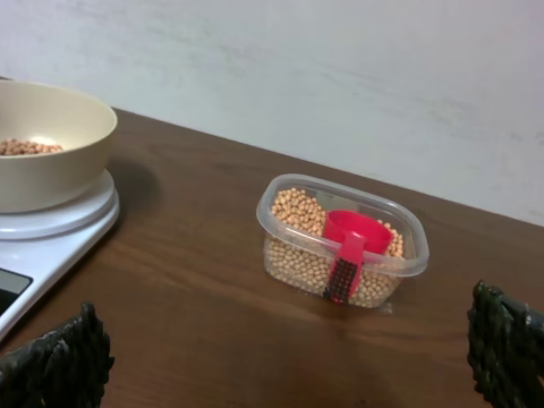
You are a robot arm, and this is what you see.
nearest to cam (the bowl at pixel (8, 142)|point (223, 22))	the bowl at pixel (8, 142)
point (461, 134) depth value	54.7cm
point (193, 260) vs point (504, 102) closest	point (193, 260)
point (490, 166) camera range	56.3cm
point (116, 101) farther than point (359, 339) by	30.4cm
